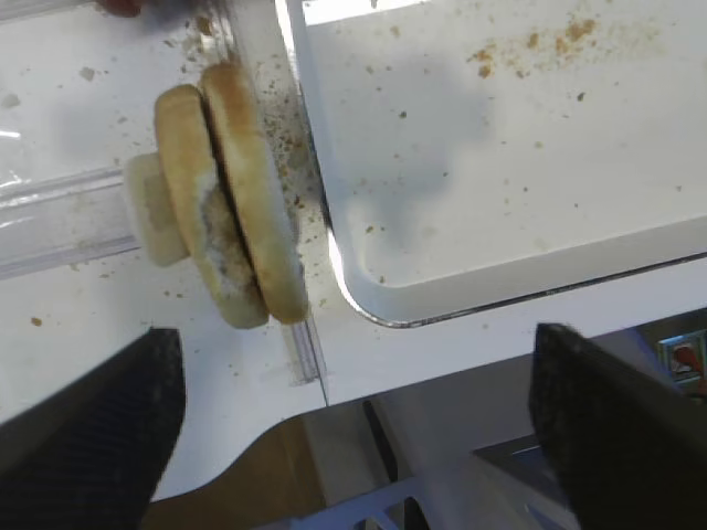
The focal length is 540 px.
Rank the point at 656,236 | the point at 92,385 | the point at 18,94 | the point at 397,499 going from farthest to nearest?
the point at 397,499, the point at 656,236, the point at 18,94, the point at 92,385

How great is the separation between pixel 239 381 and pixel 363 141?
0.417 ft

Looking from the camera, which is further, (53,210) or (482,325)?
(482,325)

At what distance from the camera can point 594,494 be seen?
9.4cm

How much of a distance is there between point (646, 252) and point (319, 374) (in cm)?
16.4

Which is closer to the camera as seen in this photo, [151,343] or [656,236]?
[151,343]

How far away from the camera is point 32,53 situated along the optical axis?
219 mm

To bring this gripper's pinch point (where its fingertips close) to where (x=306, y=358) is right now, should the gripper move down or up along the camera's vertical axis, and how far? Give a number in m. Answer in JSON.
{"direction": "down", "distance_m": 0.029}

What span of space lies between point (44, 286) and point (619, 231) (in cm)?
26.5

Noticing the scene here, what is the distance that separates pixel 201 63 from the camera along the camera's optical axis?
228mm

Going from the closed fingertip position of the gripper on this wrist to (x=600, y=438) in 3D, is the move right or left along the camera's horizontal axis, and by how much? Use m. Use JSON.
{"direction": "right", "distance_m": 0.040}

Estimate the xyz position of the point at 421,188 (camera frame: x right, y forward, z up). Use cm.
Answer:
(3.0, 24.6, 2.3)

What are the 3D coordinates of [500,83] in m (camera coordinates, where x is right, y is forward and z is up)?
(0.065, 0.241, 0.069)

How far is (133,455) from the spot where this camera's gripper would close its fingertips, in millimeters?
48

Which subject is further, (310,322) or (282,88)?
(310,322)

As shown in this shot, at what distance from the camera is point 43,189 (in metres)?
0.230

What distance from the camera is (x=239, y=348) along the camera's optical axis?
0.255m

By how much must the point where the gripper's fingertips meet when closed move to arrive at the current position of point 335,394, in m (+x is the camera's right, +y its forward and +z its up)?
(-0.011, 0.145, -0.048)

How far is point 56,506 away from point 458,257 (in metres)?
0.205

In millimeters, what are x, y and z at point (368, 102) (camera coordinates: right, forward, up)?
(6, 236, 60)

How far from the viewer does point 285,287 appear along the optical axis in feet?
0.532

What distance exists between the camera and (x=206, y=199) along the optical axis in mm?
152

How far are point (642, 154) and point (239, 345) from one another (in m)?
0.209

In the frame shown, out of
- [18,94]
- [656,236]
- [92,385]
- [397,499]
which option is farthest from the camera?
[397,499]

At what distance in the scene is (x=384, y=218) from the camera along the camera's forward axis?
24.7 cm

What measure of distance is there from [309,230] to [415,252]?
0.050m

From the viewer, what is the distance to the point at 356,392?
0.876 feet
